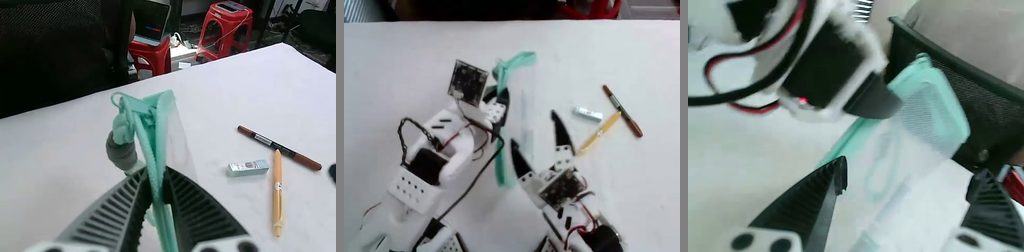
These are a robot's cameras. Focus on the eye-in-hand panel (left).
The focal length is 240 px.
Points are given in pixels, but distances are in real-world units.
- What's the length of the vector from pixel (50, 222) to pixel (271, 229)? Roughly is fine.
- 275 millimetres
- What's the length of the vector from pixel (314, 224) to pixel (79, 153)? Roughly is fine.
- 337 millimetres
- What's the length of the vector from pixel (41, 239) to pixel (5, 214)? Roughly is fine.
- 66 millimetres
